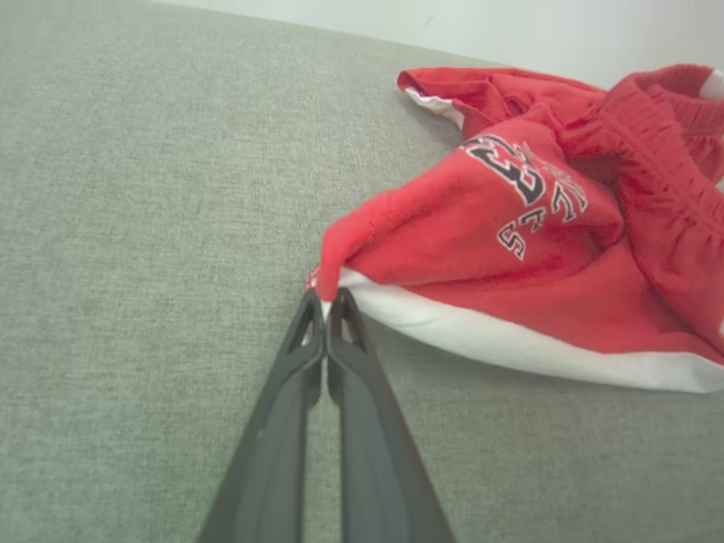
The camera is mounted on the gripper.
From where this photo was taken, how far away is the red shorts at pixel (x=517, y=250)? Tell me briefly. Somewhere near 149 mm.
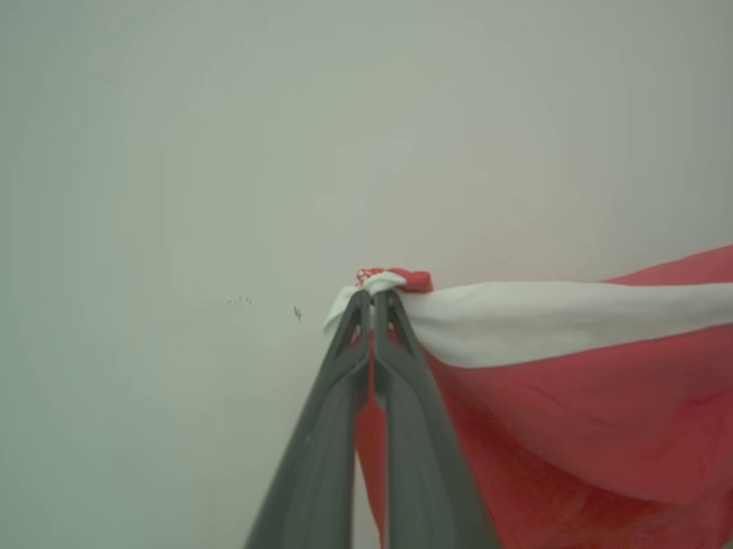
From where this photo was taken, how far away is the surface at (x=334, y=153)? Tell me briefly. Somewhere near 254 mm.
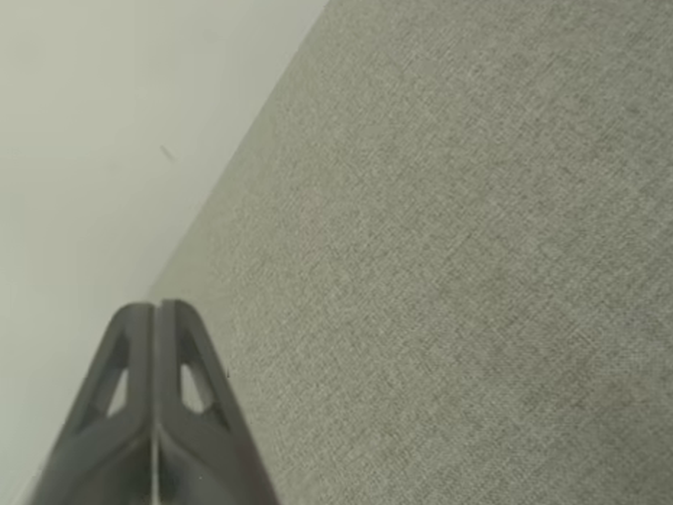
From where this photo was taken, how far away is the surface at (x=413, y=159)? Tell me briefly. Somewhere near 296 mm.
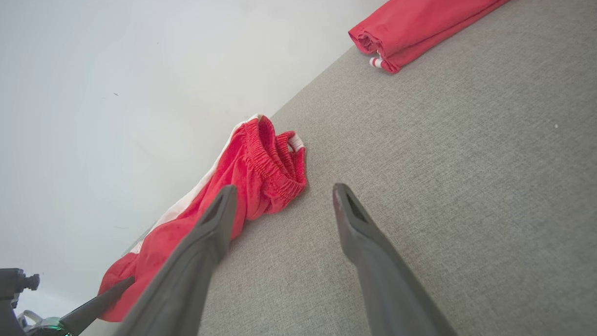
From where this photo was taken, how far away is the folded red jersey at pixel (x=420, y=25)? Tell me briefly. Somewhere near 248 mm.
